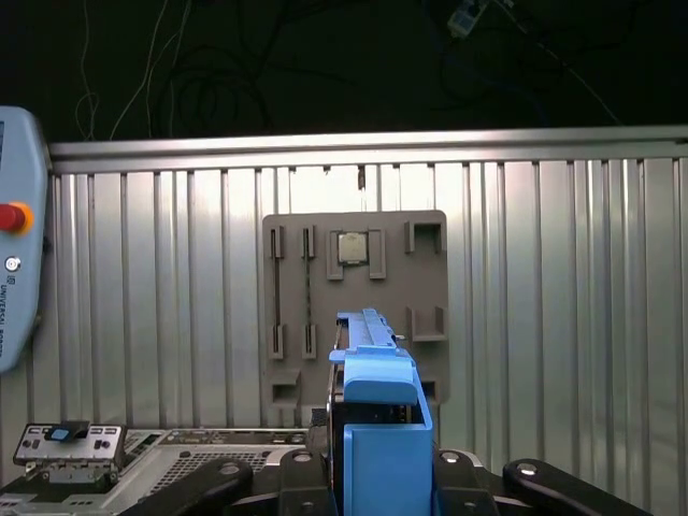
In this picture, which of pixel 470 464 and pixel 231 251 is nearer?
pixel 470 464

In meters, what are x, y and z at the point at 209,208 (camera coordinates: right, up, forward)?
(-0.157, 0.065, 0.494)

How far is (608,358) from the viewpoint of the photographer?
0.483 meters

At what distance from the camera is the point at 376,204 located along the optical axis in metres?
0.490

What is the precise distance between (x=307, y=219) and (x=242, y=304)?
12.5cm

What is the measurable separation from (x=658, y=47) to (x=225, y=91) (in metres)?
1.358

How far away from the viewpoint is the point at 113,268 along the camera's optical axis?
0.497 meters

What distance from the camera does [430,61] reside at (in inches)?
51.96

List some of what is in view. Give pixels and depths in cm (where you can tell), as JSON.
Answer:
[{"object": "teach pendant", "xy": [16, 238], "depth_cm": 46.3}, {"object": "chip", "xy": [349, 247], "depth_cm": 47.3}, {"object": "grey fixture plate", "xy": [355, 302]}, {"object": "disk", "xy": [376, 409], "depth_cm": 10.9}]

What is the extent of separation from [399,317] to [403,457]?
380 mm

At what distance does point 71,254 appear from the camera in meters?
0.498

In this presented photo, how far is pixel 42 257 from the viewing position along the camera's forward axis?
47.7cm

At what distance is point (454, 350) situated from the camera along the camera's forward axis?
0.488m

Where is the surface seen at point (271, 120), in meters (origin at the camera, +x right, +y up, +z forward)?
(-0.228, 0.448, 1.334)

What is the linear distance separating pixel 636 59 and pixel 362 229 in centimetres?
135.7

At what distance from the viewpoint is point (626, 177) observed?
483mm

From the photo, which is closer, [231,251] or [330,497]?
[330,497]

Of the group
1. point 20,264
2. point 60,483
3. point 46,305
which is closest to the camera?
point 60,483
